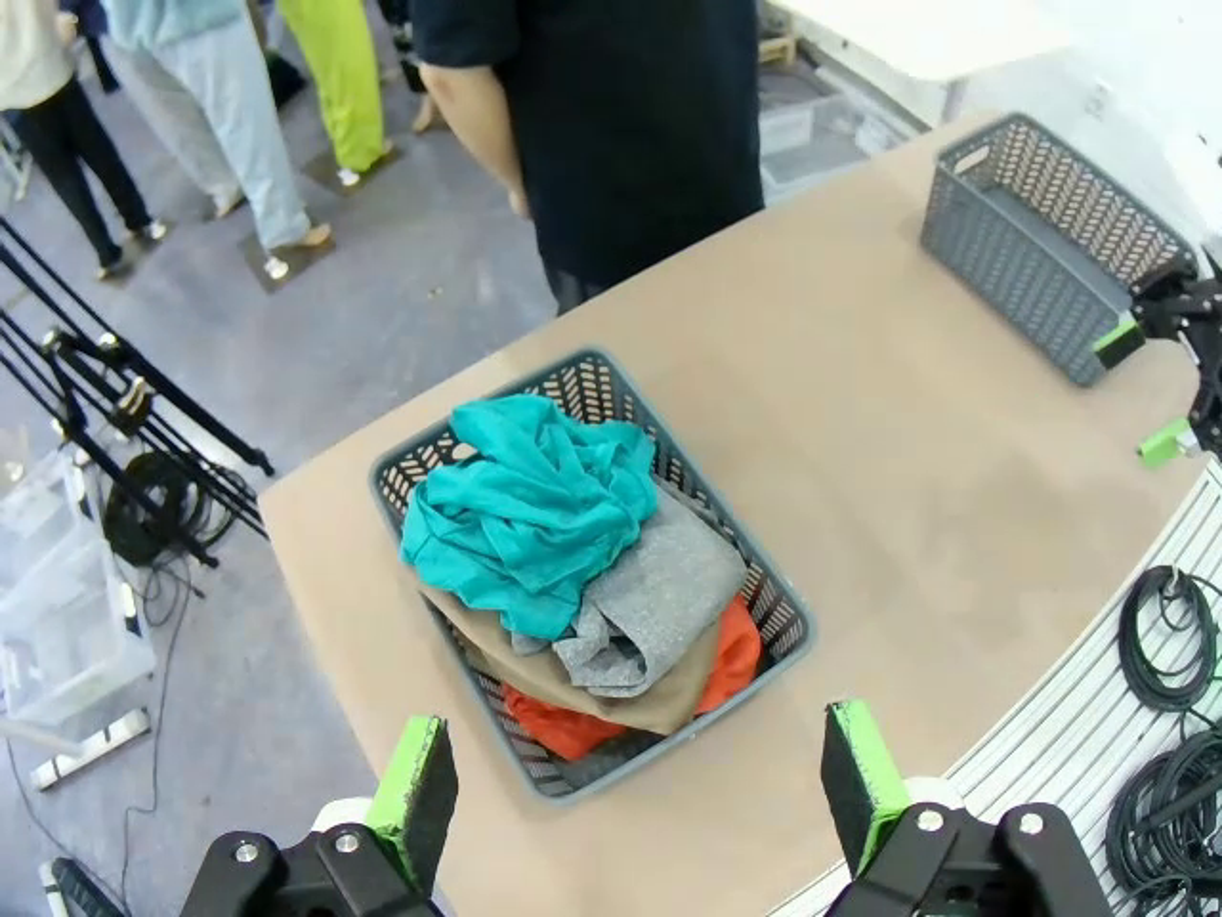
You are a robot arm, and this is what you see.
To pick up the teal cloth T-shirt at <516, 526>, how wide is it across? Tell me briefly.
About 0.117 m across.
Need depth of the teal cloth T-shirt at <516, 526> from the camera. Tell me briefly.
0.395 m, roughly.
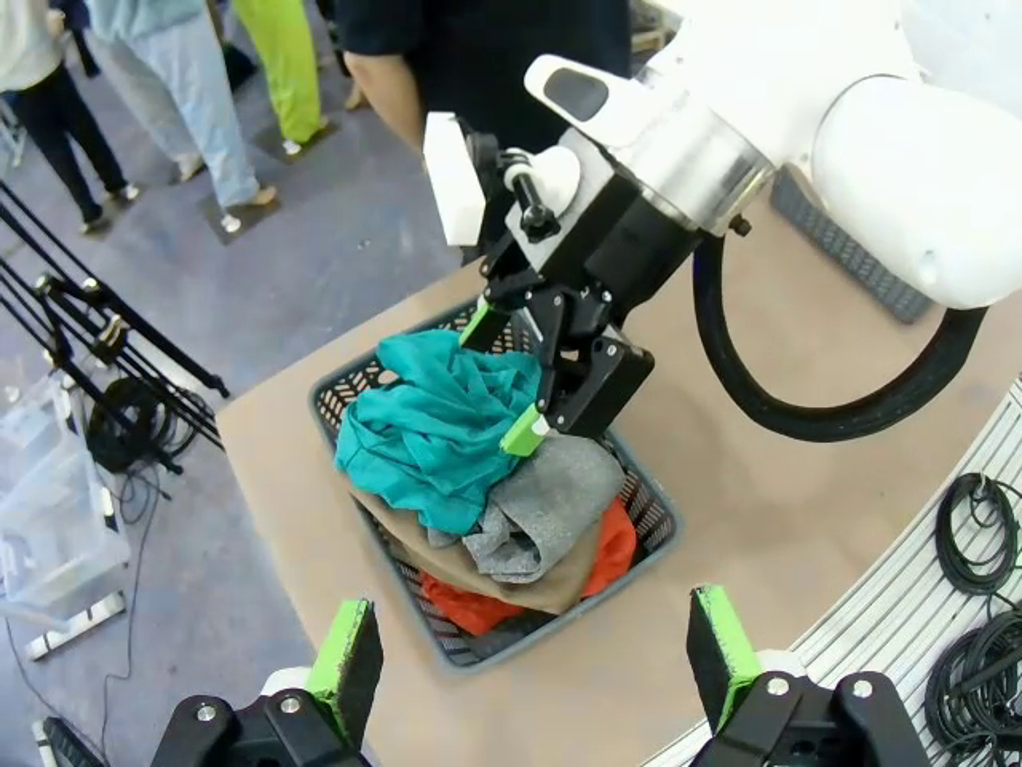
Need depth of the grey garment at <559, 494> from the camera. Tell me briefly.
0.431 m, roughly.
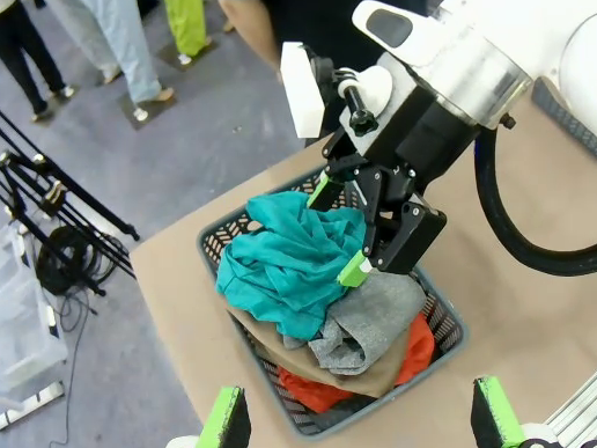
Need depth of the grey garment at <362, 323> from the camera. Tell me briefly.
0.415 m, roughly.
